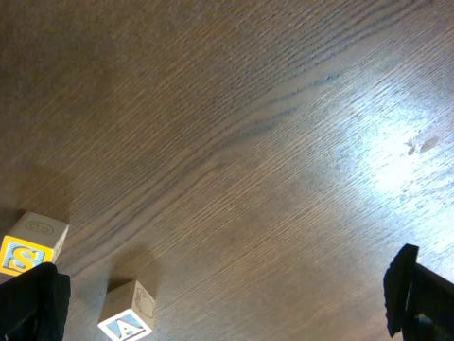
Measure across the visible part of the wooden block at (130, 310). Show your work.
Actual size ≈ 3.9 cm
Opposite edges: (102, 310), (153, 310)
Size in pixels = 153 − 102 = 51 px
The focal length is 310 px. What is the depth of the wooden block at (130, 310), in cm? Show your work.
Distance from the camera = focal length × actual size / size in pixels = 310 × 3.9 / 51 = 23.7 cm
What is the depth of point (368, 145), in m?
0.223
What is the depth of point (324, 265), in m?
0.262
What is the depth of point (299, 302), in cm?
27.6
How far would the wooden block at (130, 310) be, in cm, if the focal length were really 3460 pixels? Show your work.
Distance from the camera = focal length × actual size / size in pixels = 3460 × 3.9 / 51 = 264.6 cm
